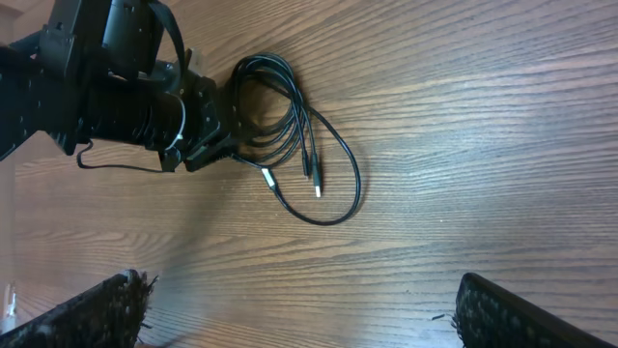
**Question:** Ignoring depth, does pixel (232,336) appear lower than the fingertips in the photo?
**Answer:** Yes

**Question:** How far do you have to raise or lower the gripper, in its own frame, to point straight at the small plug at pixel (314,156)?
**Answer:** 67 millimetres down

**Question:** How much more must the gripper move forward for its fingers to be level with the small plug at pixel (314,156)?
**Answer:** About 280 millimetres

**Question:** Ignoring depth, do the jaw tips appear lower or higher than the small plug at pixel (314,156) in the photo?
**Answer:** Lower

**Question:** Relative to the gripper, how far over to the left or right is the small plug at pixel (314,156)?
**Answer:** 8 millimetres to the right

